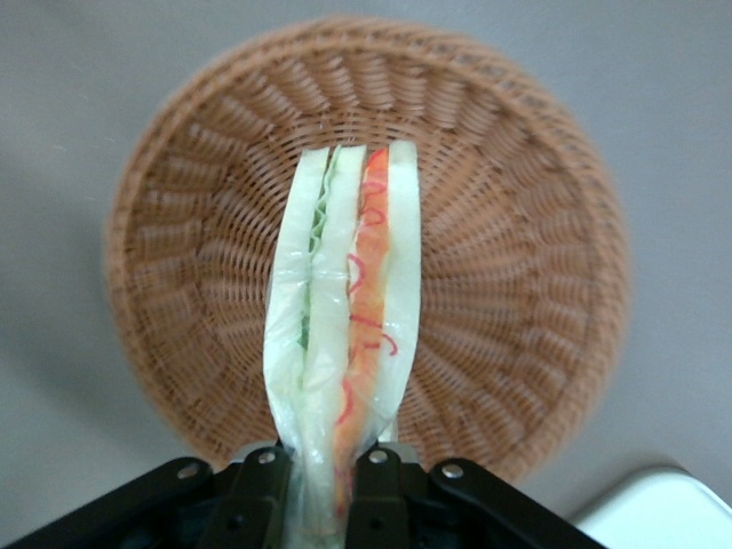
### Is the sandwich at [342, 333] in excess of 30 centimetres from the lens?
no

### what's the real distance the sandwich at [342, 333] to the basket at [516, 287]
17.7 centimetres

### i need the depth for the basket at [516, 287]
27.9 centimetres

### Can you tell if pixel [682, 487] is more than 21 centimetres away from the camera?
yes

